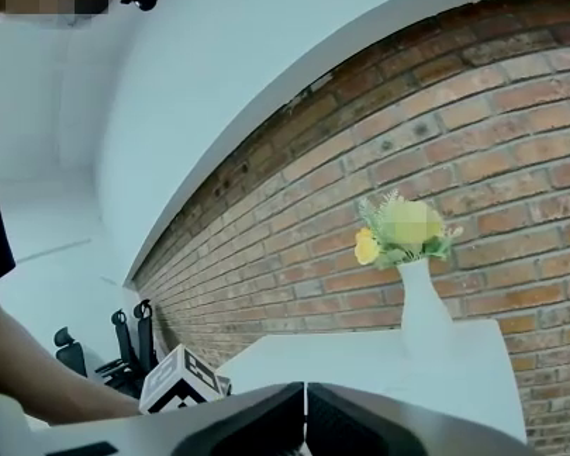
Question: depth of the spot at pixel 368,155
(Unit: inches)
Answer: Somewhere near 18.9 in.

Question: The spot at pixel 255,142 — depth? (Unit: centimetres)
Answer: I'd say 70.0 cm.

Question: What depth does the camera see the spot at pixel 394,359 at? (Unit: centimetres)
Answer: It's 34.8 cm away.

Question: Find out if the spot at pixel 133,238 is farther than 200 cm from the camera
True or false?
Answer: false

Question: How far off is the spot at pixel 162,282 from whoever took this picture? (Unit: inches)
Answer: It's roughly 60.3 in from the lens.

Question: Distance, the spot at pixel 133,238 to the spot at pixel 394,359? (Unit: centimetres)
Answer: Around 167.3 cm.

